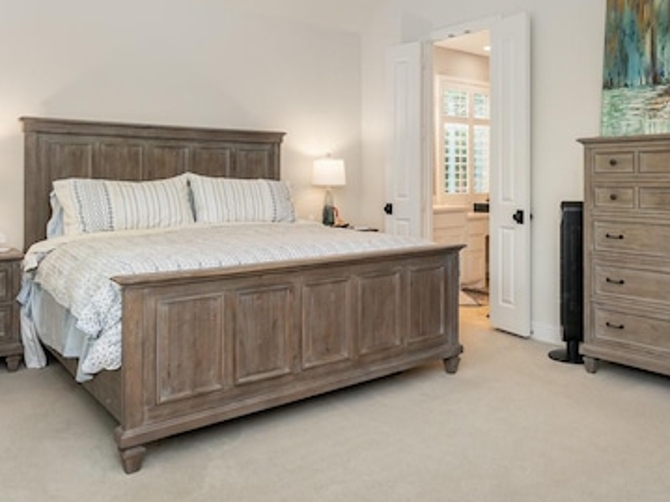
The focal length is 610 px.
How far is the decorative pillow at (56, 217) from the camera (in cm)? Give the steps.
Opposite edges: (53, 189), (53, 238)
Actual size ~ 32.4 cm
Size in the image = 238 - 189 = 49 px
Depth = focal length * actual size / size in the image = 610 * 32.4 / 49 = 403.3 cm
